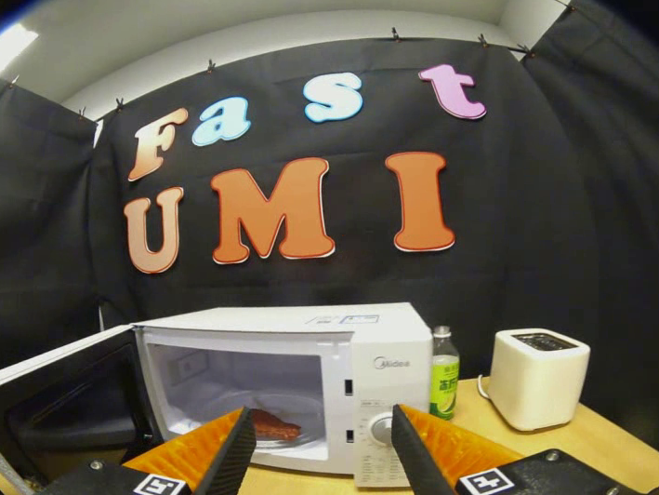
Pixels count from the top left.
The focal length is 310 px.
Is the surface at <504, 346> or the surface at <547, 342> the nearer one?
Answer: The surface at <547, 342>.
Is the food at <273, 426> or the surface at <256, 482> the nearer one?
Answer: The surface at <256, 482>.
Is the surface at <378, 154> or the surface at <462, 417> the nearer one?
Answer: The surface at <462, 417>.
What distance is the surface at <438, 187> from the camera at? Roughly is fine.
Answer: Approximately 70 centimetres.
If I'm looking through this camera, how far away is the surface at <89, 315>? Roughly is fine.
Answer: Approximately 79 centimetres.
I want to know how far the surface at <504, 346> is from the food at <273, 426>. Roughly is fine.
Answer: Approximately 42 centimetres.
